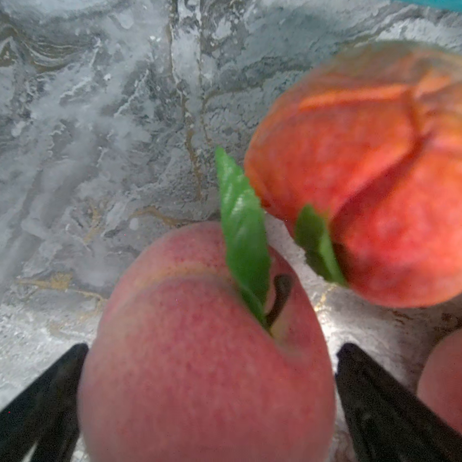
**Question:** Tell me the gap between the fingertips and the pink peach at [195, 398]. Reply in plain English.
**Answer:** Measured from the fingertips, the pink peach at [195, 398] is 3.5 cm away.

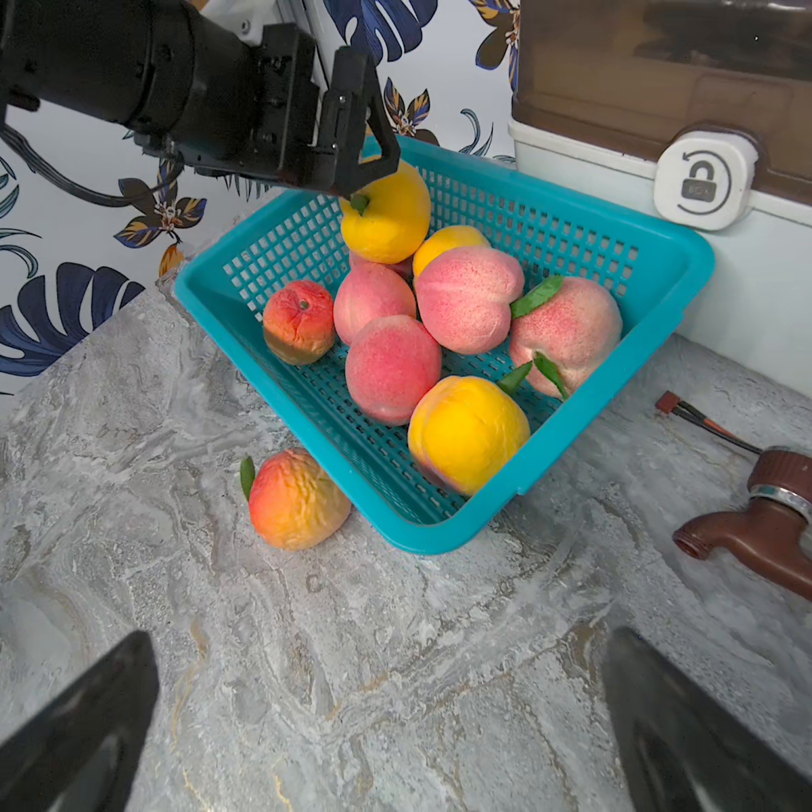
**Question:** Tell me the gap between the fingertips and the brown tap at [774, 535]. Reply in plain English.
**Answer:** Measured from the fingertips, the brown tap at [774, 535] is 27.2 cm away.

